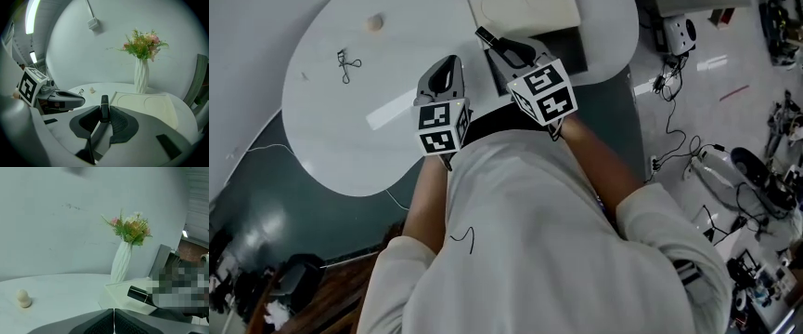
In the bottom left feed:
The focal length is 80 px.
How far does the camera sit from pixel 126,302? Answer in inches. 7.2in
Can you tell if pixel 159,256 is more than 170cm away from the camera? no
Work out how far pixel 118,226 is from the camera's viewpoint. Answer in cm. 30.0cm
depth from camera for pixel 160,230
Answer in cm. 75.7cm
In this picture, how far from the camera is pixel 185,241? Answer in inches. 147.7in
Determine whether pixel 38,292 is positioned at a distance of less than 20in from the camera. yes
